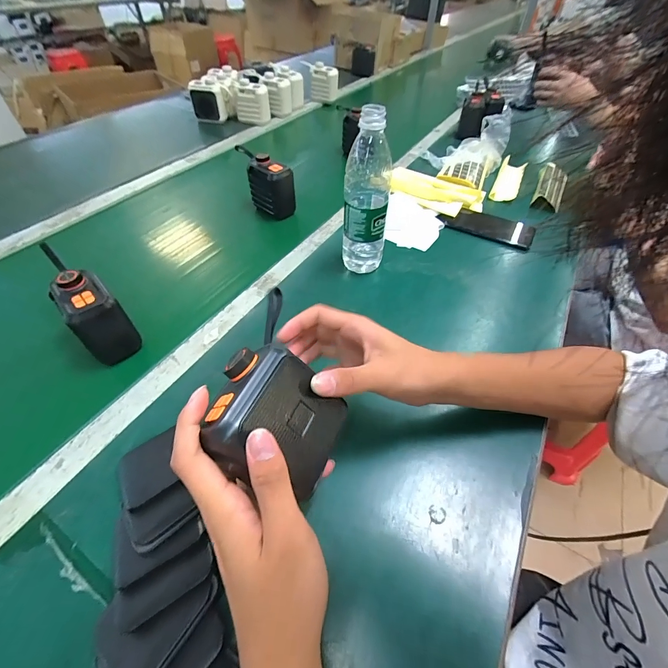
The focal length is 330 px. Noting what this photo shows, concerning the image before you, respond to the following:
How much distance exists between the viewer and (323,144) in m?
1.069

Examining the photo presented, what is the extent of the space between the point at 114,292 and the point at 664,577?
2.906 feet

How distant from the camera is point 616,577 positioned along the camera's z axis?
0.277 m

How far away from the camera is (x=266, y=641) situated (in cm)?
16.9

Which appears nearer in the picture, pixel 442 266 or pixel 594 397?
pixel 594 397

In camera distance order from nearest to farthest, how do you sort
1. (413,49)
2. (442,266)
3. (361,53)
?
(442,266) → (361,53) → (413,49)

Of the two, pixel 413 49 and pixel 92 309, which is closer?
pixel 92 309

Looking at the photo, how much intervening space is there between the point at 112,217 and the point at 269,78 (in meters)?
0.617

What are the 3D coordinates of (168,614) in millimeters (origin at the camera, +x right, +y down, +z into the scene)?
(-120, 204, 245)

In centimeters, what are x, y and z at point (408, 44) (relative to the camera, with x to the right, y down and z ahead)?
(32.9, -127.6, 143.4)

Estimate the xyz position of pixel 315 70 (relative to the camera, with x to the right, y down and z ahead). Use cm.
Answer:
(-5.5, -82.1, 102.2)

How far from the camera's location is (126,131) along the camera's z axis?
89.7cm

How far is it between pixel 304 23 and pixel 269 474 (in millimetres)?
2724

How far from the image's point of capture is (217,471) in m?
0.208

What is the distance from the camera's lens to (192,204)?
687mm

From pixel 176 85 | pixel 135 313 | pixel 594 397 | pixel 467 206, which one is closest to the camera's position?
pixel 594 397

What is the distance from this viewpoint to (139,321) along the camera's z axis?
2.397 ft

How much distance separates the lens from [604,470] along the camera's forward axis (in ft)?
3.186

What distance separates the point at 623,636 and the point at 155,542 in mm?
388

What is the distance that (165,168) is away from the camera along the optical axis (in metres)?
0.747

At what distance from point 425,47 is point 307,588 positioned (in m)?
2.104

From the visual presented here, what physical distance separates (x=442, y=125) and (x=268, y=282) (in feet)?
2.683

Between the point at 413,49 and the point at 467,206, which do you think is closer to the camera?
the point at 467,206
